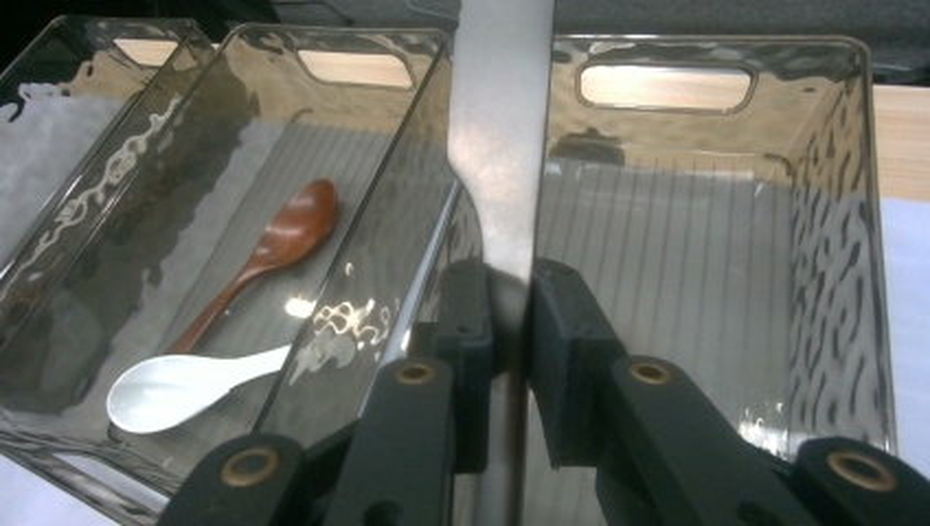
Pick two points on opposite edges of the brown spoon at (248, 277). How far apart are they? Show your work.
Physical size ≈ 13.7 cm
Opposite edges: (173, 353), (334, 192)
Size in pixels = √((334 − 173)² + (353 − 192)²) = 228 px
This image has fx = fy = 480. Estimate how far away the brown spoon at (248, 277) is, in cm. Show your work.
Distance from the camera = focal length × physical size ÷ size in pixels = 480 × 13.7 ÷ 228 = 28.8 cm
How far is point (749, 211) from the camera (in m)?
0.252
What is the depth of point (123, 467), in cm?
23.9
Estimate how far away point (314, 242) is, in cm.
28.9
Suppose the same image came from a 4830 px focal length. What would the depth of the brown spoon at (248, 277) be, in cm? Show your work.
Distance from the camera = focal length × physical size ÷ size in pixels = 4830 × 13.7 ÷ 228 = 290.2 cm
